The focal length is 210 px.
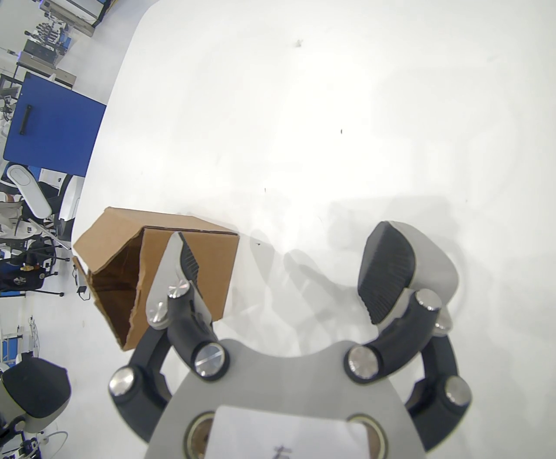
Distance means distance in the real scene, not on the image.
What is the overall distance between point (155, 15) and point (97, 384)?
2996mm

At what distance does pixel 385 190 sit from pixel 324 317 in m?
0.095

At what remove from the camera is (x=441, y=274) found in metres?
0.080

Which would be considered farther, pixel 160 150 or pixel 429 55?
pixel 160 150

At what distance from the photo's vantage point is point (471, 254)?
11.0 centimetres

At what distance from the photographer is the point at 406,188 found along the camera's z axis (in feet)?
0.428

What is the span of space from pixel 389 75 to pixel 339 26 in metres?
0.074

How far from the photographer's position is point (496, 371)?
0.098 m

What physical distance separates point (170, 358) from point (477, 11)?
1.299ft

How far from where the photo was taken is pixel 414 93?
13.5 cm

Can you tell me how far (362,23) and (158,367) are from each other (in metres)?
0.256

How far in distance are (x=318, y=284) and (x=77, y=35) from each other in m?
6.561

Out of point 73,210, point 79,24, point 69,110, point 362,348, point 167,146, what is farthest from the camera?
point 79,24

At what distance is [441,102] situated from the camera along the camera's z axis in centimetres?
12.7

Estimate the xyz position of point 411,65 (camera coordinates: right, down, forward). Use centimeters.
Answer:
(8.5, -10.7, 13.8)

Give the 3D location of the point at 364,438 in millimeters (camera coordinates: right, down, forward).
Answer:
(17, 49, 45)

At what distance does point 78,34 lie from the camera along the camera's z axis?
11.606 ft

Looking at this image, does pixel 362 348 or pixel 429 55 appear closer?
pixel 362 348

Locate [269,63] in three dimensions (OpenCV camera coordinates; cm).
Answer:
(-1.7, -16.1, 20.6)

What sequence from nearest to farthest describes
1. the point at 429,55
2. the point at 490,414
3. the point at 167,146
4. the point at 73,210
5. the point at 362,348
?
the point at 362,348 < the point at 490,414 < the point at 429,55 < the point at 167,146 < the point at 73,210

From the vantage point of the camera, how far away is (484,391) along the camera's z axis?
0.323ft

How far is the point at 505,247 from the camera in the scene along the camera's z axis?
0.104 meters

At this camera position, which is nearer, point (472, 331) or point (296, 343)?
point (472, 331)
